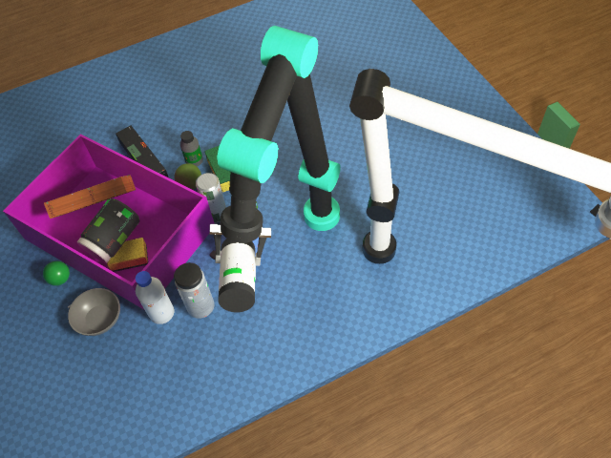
Q: How far is the bowl near (94, 312) from where the picture was taken, in metres? Tell me briefly.
A: 1.5 metres, roughly.
Q: Do you think the jar near (194, 290) or the bottle near (237, 276) is closer to the camera? Tell me briefly.
A: Closer: the bottle
Q: Of the box near (90, 196) and the spot at (296, 28), which lies nearer to the camera? Tell me briefly.
A: The box near (90, 196) is closer.
